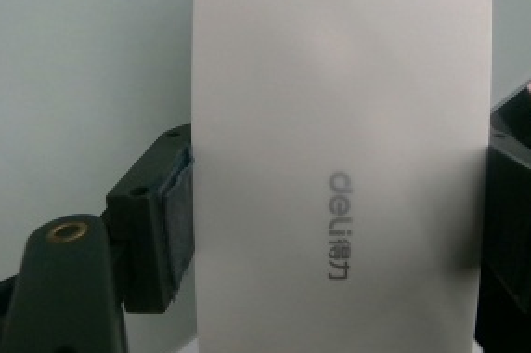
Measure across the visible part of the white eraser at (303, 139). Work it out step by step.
Physical size ≈ 6.4 cm
Edge pixels: (194, 139), (487, 139)
Size in pixels = 487 − 194 = 293 px
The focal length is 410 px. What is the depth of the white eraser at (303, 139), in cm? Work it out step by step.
Distance from the camera = focal length × physical size / size in pixels = 410 × 6.4 / 293 = 9.0 cm
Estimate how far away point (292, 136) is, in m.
0.088
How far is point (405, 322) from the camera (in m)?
0.090
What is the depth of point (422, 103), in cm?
8.7
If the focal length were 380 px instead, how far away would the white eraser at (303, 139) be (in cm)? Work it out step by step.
Distance from the camera = focal length × physical size / size in pixels = 380 × 6.4 / 293 = 8.3 cm
